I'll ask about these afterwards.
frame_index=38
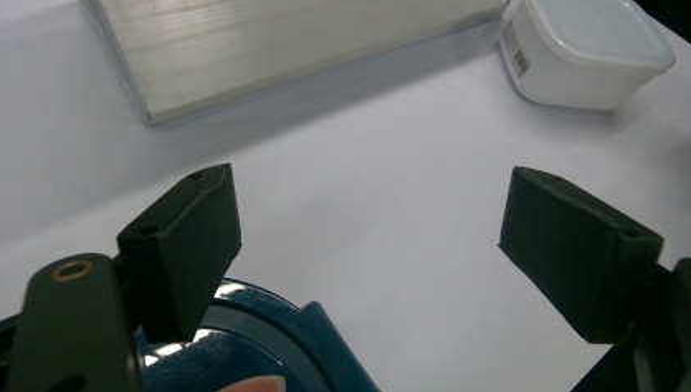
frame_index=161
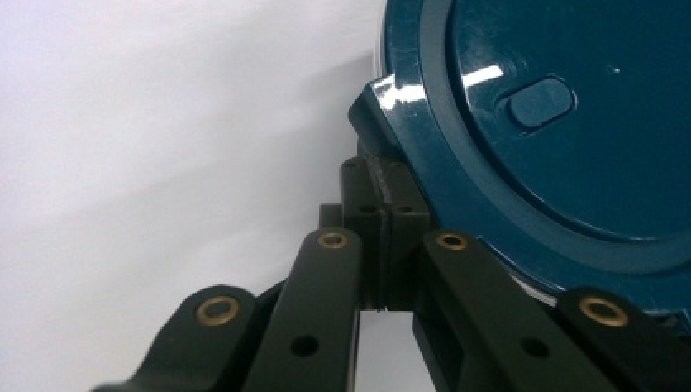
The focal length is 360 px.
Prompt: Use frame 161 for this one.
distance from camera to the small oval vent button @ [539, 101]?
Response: Somewhere near 10.3 cm.

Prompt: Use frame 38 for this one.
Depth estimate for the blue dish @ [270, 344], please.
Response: Roughly 14.2 cm.

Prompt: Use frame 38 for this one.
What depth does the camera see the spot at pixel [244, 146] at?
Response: 26.5 cm or so.

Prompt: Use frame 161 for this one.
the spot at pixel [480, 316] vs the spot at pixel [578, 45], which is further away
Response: The spot at pixel [578, 45], by depth.

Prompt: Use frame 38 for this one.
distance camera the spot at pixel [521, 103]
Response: It's 34.7 cm away.

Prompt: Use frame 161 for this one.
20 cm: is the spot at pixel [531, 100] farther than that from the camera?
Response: No.

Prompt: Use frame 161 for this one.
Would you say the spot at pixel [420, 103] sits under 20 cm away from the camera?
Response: Yes.

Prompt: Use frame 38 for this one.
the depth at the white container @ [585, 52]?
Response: The depth is 29.2 cm.

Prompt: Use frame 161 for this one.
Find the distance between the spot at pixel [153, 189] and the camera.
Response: About 14.3 cm from the camera.

